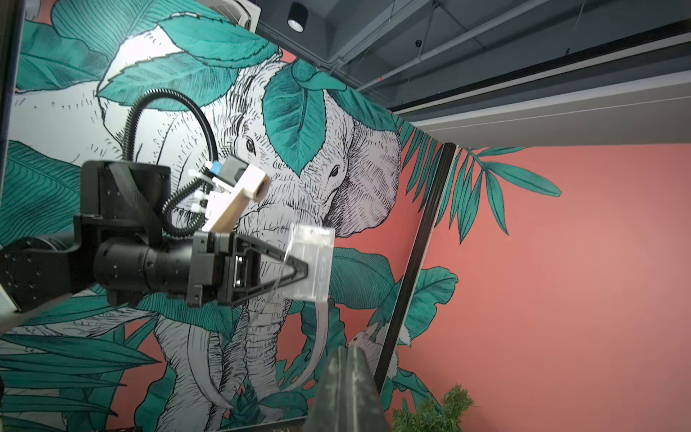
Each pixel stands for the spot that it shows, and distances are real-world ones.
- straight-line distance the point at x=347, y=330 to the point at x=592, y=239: 67.9 centimeters
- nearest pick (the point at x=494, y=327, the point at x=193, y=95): The point at x=193, y=95
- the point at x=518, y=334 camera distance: 59.4 centimeters
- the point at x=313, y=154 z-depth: 63.6 centimeters
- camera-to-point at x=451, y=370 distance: 71.6 centimeters
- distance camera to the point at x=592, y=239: 51.7 centimeters
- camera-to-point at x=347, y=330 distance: 82.6 centimeters
